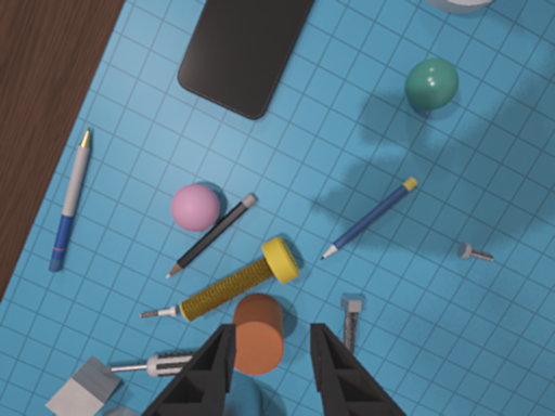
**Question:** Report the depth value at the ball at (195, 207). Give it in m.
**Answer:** ~0.287m

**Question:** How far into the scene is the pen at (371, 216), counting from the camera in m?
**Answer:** ~0.320m

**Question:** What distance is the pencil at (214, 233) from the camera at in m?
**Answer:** ~0.321m

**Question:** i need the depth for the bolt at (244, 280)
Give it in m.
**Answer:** ~0.309m

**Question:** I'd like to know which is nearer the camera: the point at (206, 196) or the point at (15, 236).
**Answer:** the point at (206, 196)

